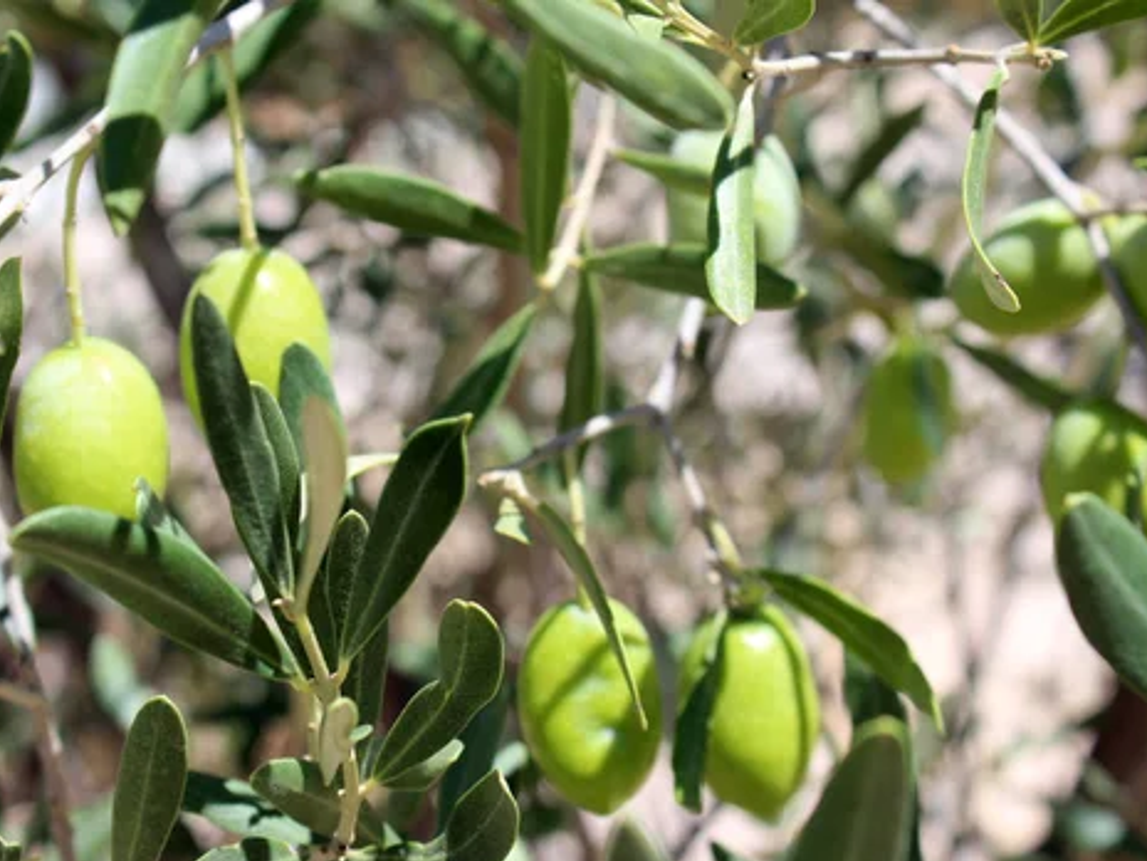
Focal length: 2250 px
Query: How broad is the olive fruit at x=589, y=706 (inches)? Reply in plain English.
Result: About 0.7 inches.
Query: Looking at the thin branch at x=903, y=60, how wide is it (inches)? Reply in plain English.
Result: Best guess: 0.1 inches.
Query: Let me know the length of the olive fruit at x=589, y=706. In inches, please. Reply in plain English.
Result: Around 1.0 inches, longest side.
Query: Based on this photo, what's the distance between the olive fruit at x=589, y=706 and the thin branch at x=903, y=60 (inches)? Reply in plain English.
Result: I get 3.4 inches.
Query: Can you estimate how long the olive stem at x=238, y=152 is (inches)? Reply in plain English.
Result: About 1.0 inches.
